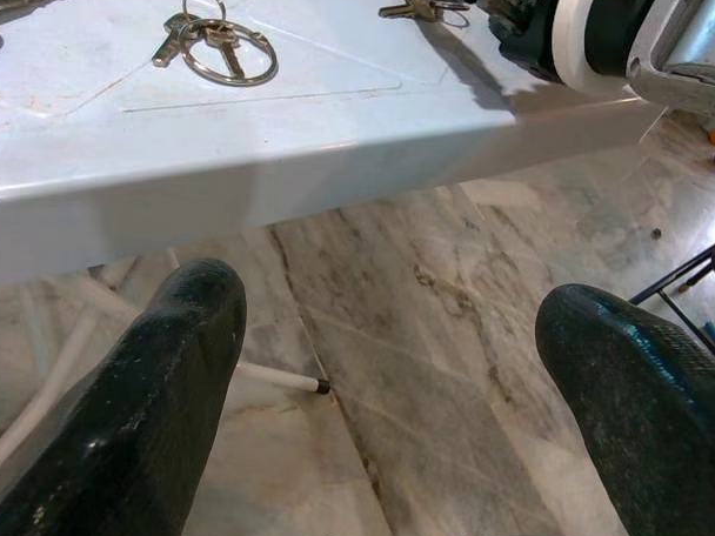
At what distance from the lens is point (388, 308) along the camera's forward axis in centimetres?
102.1

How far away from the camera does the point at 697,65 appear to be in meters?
0.170

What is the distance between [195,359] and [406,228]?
3.652 ft

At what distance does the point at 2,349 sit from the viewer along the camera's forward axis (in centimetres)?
82.1

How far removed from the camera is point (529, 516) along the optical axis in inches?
34.00

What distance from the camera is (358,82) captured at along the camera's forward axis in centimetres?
22.7

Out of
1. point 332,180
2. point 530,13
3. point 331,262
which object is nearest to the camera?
point 332,180

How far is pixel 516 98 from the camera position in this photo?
0.813 ft

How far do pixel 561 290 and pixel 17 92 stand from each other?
0.186 m

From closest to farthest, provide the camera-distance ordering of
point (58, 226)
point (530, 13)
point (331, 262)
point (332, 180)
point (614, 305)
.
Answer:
point (614, 305) → point (58, 226) → point (332, 180) → point (530, 13) → point (331, 262)

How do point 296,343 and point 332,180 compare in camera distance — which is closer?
point 332,180

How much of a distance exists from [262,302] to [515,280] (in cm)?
63.0

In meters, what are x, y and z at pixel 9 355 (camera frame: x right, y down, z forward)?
(-0.596, 0.150, 0.820)

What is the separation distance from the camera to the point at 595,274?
50.71 inches

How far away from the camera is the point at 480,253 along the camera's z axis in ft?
3.929

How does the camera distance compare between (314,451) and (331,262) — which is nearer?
(314,451)

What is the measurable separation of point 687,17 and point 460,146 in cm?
9.6

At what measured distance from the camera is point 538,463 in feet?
3.029

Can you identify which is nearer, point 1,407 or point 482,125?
point 482,125

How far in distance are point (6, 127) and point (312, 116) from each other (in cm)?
10.6

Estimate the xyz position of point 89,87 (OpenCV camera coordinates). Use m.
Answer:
(-0.099, -0.067, 0.177)

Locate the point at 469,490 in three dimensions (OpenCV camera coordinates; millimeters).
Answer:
(205, 406, 860)

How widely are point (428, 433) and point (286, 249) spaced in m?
0.474
